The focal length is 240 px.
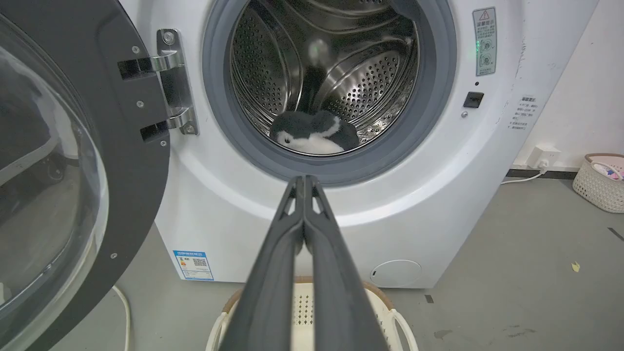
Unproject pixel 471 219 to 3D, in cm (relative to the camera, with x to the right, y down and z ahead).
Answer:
(30.2, 9.3, 43.3)

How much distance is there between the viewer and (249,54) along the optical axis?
14.78 inches

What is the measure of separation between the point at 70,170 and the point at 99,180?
0.197 ft

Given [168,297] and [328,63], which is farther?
[168,297]

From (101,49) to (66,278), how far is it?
0.212m

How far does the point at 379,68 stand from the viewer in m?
0.395

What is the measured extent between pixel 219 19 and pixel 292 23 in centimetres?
13.0

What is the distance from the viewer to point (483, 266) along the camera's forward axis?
0.659 meters

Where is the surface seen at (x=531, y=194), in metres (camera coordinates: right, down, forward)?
(0.908, 0.100, 0.931)

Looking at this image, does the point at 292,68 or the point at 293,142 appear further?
the point at 293,142

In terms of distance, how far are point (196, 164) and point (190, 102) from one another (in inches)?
4.10

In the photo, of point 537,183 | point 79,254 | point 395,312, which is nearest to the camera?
point 79,254

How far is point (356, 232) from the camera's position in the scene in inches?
17.85

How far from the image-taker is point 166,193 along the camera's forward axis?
0.412 meters

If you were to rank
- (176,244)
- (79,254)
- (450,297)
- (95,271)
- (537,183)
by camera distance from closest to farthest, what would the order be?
(79,254) → (95,271) → (176,244) → (450,297) → (537,183)

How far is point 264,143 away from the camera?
43.9 centimetres

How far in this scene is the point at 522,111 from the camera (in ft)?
1.043

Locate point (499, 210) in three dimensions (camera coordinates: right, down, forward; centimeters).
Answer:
(69.9, 15.1, 84.8)

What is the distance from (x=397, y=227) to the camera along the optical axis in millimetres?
446

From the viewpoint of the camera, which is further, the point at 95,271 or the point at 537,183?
the point at 537,183

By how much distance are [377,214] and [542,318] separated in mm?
533

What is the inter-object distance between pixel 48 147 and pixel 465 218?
0.589 metres

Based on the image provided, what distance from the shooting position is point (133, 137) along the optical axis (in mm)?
273
